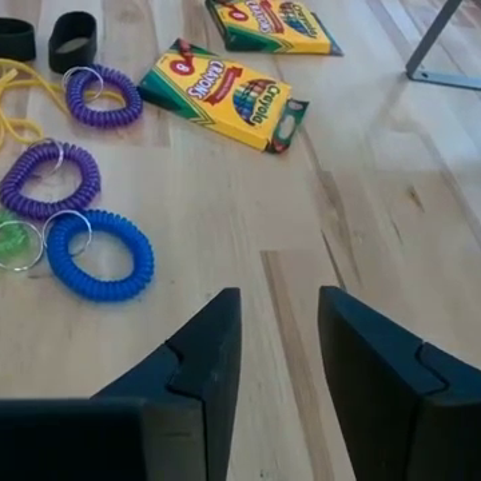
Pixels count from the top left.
Question: How far off is the yellow-green crayon box @ (263, 26) from the hand's fingertips? Roughly is fine. Don't use digits.
Answer: thirty-three centimetres

